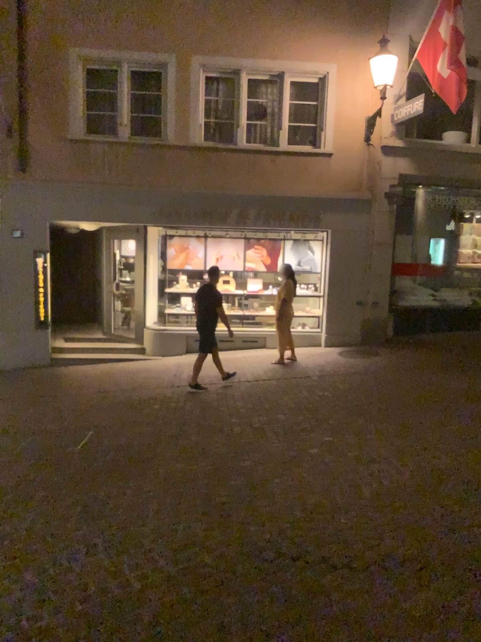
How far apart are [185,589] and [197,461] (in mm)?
1894

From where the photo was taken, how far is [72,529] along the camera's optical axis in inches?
137

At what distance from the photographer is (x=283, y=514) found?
3.56m

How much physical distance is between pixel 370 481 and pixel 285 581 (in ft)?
4.73

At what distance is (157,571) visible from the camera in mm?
2926

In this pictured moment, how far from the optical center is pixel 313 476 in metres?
4.18

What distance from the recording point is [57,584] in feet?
9.35

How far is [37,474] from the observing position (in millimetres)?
4508

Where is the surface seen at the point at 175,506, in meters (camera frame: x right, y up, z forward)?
(-0.45, -1.35, 3.75)

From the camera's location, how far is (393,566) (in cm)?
287

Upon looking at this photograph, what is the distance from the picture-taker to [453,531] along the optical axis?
322 cm

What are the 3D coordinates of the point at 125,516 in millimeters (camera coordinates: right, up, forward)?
(-772, -1368, 3625)

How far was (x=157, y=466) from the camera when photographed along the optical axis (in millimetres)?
4570

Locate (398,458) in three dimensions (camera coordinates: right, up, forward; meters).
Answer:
(1.31, -1.20, 4.43)
